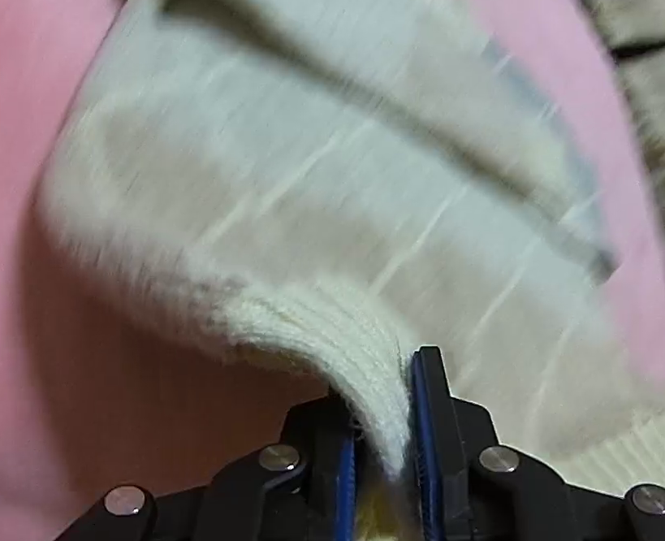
The camera is separated from the cream sweater at pixel (300, 190) by 22.5cm.
The camera is separated from the surface at (598, 361) by 33.9cm.
The camera is separated from the surface at (238, 426) by 16.9cm.
The camera is separated from the surface at (213, 1) by 22.1cm.
The camera is separated from the surface at (304, 87) by 24.7cm.
